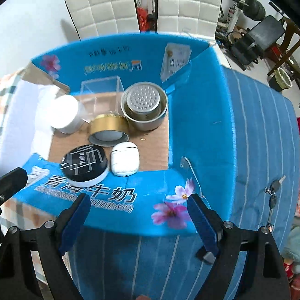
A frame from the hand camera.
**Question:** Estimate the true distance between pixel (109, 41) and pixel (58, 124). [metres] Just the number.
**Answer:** 0.162

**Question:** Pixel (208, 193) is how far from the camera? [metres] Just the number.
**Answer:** 0.148

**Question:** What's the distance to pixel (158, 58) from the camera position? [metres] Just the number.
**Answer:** 0.189

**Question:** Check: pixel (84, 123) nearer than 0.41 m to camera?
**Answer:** Yes.

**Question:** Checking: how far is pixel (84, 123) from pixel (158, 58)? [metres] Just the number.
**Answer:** 0.173

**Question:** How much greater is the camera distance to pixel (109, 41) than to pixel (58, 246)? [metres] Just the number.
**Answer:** 0.113

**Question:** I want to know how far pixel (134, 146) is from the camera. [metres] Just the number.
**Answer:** 0.214

